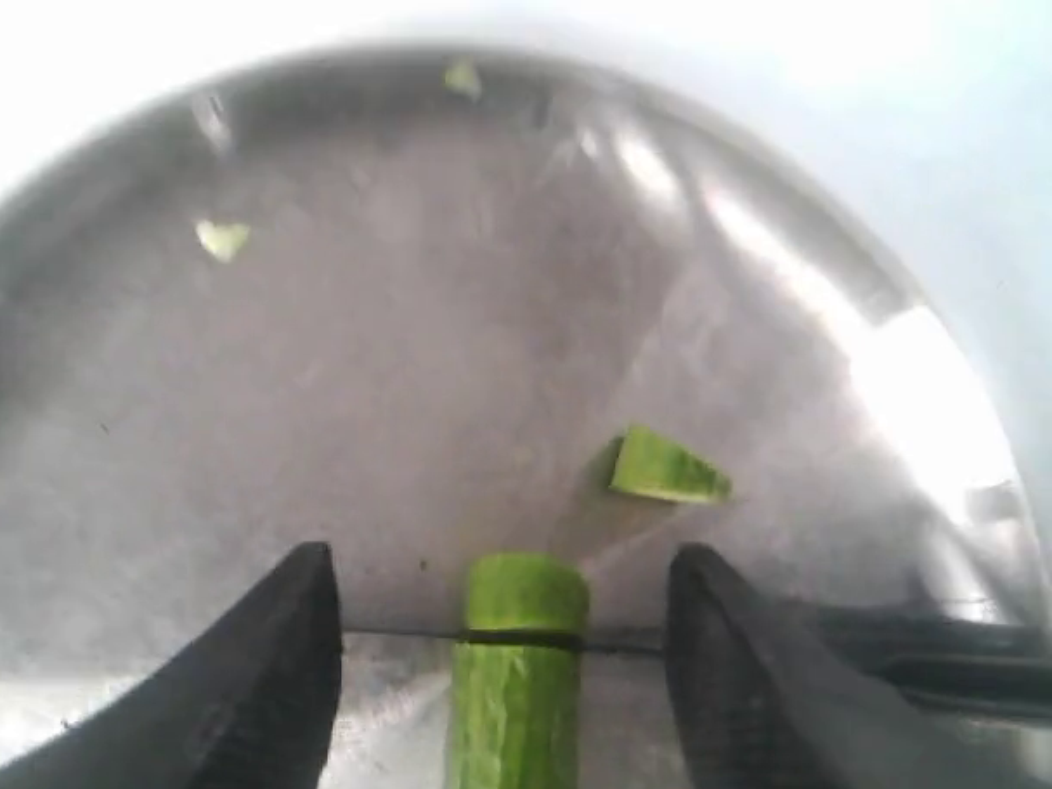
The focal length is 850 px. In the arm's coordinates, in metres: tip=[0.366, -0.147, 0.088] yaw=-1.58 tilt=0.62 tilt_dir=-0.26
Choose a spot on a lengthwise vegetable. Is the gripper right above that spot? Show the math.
Lengthwise vegetable: pixel (515, 711)
Where the gripper would land: (448, 598)
Gap right in the picture ≈ 0.009 m
Gap up in the picture ≈ -0.020 m
Picture right, in the arm's axes = (cos(yaw), sin(yaw)) = (cos(-1.58), sin(-1.58)) = (-0.009, -1.000)
Picture up, in the arm's axes = (-sin(yaw), cos(yaw)) = (1.000, -0.009)
Move = gap right × picture right + gap up × picture up = 0.009 × (-0.009, -1.000) + (-0.020) × (1.000, -0.009) = (-0.020, -0.009) m
Goal = tip + move = (0.366, -0.147) + (-0.020, -0.009) = (0.346, -0.156) m
Distance to move = √((-0.020)² + (-0.009)²) = 0.022 m
Lined up (within 0.02 m)? 0.022 ≥ 0.02, so no
